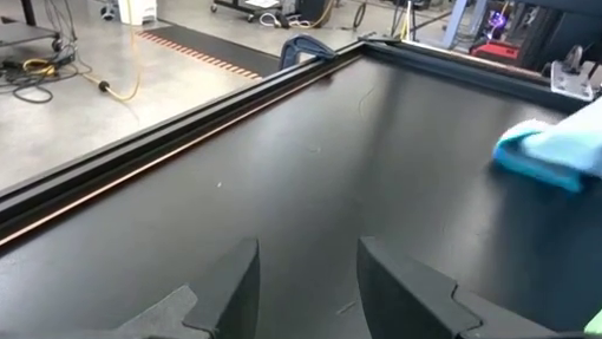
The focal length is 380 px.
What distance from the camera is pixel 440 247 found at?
269 mm

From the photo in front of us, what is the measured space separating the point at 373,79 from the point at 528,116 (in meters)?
0.201

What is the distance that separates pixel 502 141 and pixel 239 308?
0.377 metres

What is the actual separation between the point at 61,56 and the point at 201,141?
2.781 meters

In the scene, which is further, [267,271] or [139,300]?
[267,271]

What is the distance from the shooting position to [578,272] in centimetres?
26.8

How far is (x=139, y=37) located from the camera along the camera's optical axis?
3163mm

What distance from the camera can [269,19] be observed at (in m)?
4.073

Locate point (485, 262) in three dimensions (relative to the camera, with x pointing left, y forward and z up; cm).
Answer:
(-12.4, 26.2, -6.3)

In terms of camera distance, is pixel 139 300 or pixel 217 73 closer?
pixel 139 300

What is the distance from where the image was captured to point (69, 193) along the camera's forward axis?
0.249m

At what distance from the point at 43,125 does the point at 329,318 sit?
2.133 m

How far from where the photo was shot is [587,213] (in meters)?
0.332

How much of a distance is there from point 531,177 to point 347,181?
184 mm

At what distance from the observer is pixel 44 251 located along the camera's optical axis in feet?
0.704

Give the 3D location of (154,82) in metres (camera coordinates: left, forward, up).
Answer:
(0.968, 2.474, 0.574)

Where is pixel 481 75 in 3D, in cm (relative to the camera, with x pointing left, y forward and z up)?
(-26.5, 58.9, 13.9)

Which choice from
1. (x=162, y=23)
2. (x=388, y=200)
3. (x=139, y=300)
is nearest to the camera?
(x=139, y=300)

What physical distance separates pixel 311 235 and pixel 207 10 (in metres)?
4.396

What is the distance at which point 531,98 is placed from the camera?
1.845ft

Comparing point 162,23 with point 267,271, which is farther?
point 162,23

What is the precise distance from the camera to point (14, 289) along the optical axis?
0.623 ft

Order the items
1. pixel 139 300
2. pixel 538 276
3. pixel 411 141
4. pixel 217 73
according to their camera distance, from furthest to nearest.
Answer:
pixel 217 73, pixel 411 141, pixel 538 276, pixel 139 300
